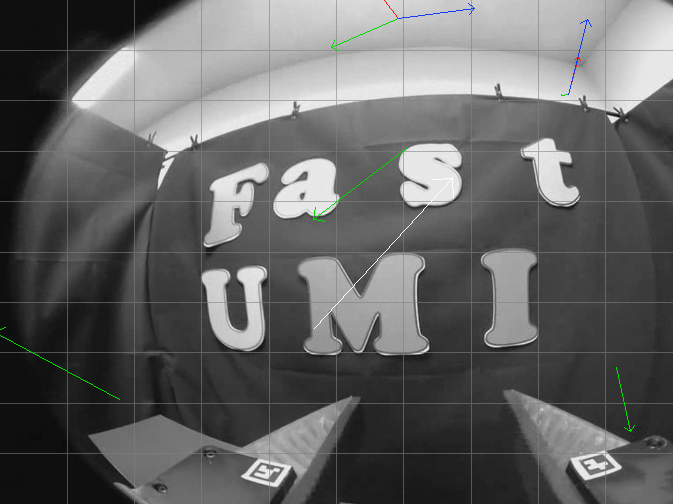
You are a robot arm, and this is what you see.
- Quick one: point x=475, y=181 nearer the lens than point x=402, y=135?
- Yes
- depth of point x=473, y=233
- 719 mm
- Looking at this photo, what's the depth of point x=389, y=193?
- 834 mm
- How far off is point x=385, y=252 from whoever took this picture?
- 787 mm
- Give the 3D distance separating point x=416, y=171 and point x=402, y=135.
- 185 mm
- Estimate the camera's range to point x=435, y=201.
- 779 mm
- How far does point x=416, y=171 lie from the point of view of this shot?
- 823 mm
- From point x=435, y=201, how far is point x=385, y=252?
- 226 mm
